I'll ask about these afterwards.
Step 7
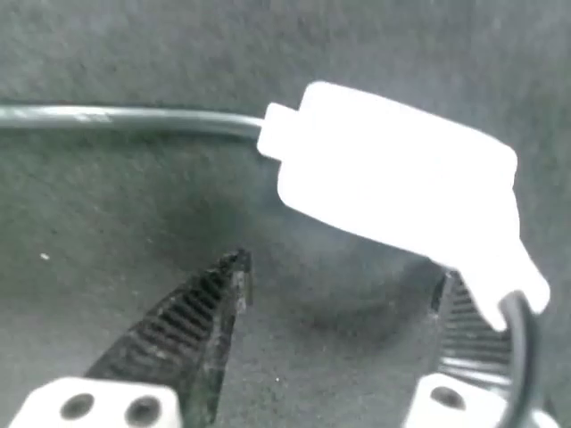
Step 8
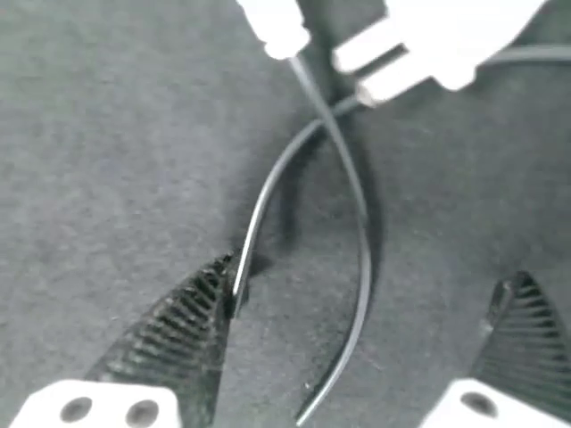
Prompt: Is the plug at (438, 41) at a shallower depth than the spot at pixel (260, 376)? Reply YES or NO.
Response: YES

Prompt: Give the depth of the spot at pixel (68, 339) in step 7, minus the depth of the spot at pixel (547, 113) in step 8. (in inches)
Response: 1.8 in

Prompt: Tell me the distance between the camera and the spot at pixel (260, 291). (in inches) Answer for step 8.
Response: 4.8 in

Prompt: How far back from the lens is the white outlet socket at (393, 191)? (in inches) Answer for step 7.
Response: 4.1 in

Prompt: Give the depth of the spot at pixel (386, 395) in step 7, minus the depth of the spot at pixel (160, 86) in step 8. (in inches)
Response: 2.3 in

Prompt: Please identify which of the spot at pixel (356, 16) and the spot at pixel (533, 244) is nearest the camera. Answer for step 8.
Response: the spot at pixel (356, 16)

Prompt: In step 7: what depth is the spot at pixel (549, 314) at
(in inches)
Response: 5.4 in

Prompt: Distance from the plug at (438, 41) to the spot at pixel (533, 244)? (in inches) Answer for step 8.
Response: 2.6 in

